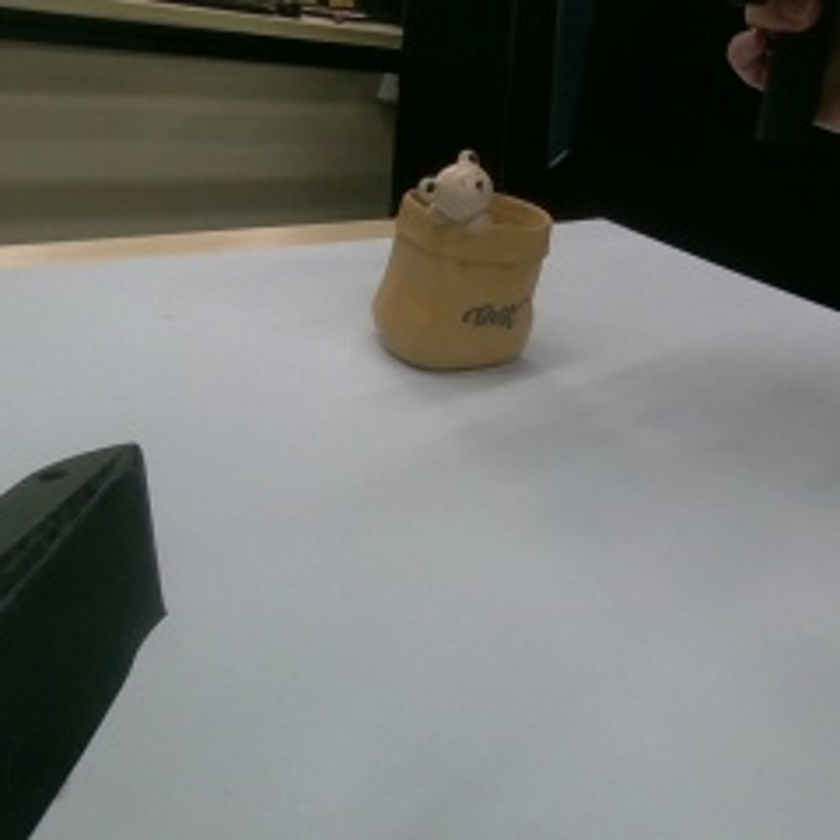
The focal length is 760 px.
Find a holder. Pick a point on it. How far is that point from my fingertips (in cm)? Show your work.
Where the fingertips would meet: pixel (510, 464), depth: about 11.2 cm
Holder: pixel (460, 285), depth: about 35.8 cm
Ahead = object depth - fingertip depth = 35.8 - 11.2 = 24.6 cm
Right of the fingertips: about 0.0 cm
Down from the fingertips: about -7.0 cm
Total distance = sqrt(ahead^2 + right^2 + down^2) = sqrt(24.6^2 + 0.0^2 + (-7.0)^2) = 25.6 cm
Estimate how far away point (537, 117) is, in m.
1.418
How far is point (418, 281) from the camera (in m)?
0.364
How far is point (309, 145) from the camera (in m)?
1.740
